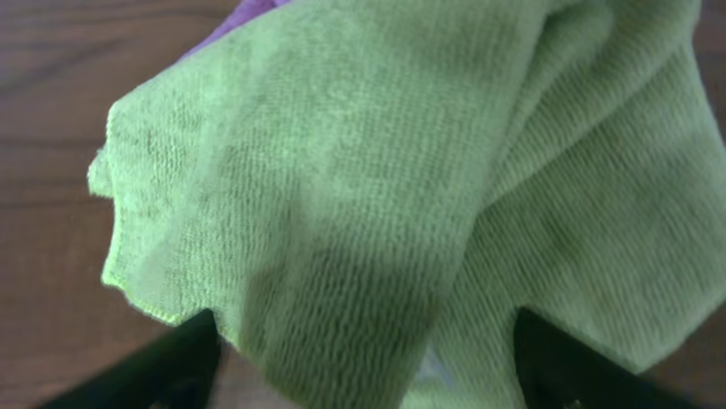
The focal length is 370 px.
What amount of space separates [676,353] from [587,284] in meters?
0.05

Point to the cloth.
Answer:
[374,170]

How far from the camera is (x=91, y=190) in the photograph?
153 mm

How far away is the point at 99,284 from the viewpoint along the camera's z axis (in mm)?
156

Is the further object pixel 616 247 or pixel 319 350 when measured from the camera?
pixel 616 247

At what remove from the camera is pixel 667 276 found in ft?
0.35

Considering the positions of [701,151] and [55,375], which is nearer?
[701,151]

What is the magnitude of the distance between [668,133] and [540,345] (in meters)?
0.08

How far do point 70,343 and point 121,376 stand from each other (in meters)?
0.12

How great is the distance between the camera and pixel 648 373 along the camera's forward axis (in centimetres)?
12.2

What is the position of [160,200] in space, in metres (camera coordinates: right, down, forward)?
(-0.070, -0.001, 0.129)

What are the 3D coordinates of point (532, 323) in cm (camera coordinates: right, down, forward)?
(3.8, 2.6, 8.0)

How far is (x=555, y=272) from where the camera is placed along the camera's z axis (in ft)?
0.36

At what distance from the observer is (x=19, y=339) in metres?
0.15

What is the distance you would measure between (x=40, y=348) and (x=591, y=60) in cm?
22.6

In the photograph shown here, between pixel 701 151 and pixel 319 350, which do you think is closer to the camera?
pixel 319 350

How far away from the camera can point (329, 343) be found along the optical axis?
0.08 meters

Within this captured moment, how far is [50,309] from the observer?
0.512ft
